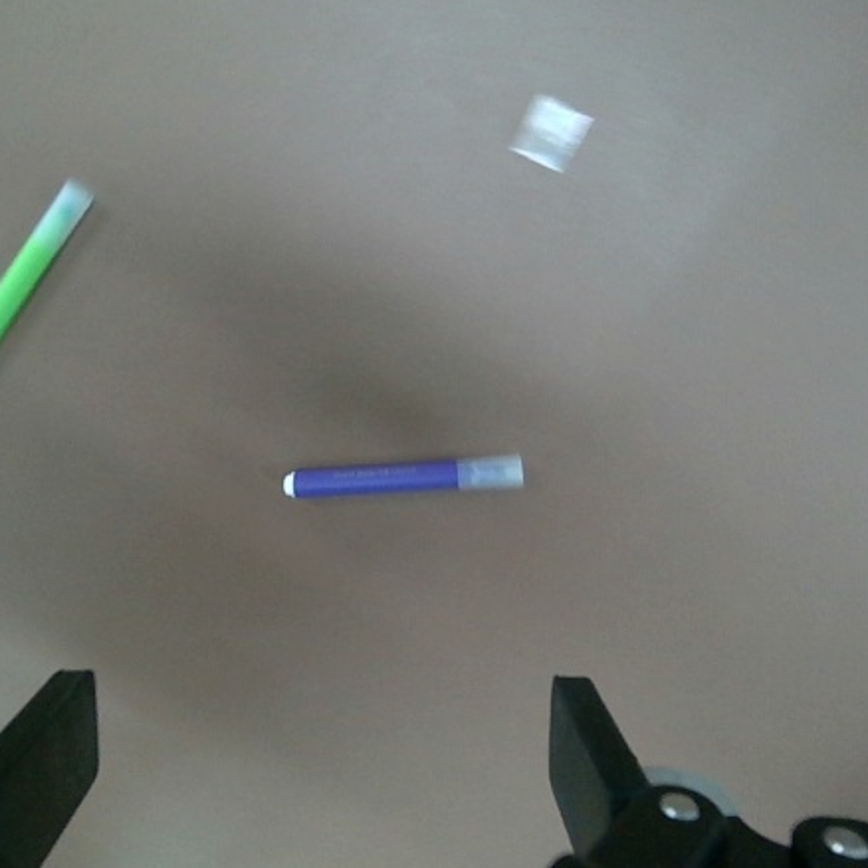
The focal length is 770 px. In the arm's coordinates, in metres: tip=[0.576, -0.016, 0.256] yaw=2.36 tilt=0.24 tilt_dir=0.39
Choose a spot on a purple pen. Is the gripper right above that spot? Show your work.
Purple pen: at (502, 470)
Spot straight below the gripper: (400, 367)
Error right in the image ≈ 0.056 m
Error up in the image ≈ -0.058 m
Image right, in the arm's axes = (cos(yaw), sin(yaw)) = (cos(2.36), sin(2.36)) = (-0.710, 0.704)
Image up, in the arm's axes = (-sin(yaw), cos(yaw)) = (-0.704, -0.710)
Move = error right · image right + error up · image up = 0.056 · (-0.710, 0.704) + (-0.058) · (-0.704, -0.710) = (0.001, 0.081) m
Goal = tip + move = (0.576, -0.016) + (0.001, 0.081) = (0.577, 0.065) m
Length of the move = √(0.001² + 0.081²) = 0.081 m
Lined up (within 0.02 m)? 0.081 ≥ 0.02, so no
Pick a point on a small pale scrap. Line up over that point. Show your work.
Small pale scrap: at (551, 133)
Spot straight below the gripper: (400, 367)
Error right in the image ≈ 0.075 m
Error up in the image ≈ 0.119 m
Image right, in the arm's axes = (cos(yaw), sin(yaw)) = (cos(2.36), sin(2.36)) = (-0.710, 0.704)
Image up, in the arm's axes = (-sin(yaw), cos(yaw)) = (-0.704, -0.710)
Move = error right · image right + error up · image up = 0.075 · (-0.710, 0.704) + 0.119 · (-0.704, -0.710) = (-0.137, -0.032) m
Goal = tip + move = (0.576, -0.016) + (-0.137, -0.032) = (0.439, -0.048) m
Length of the move = √((-0.137)² + (-0.032)²) = 0.141 m
Lined up to begin with (within 0.02 m)? 0.141 ≥ 0.02, so no
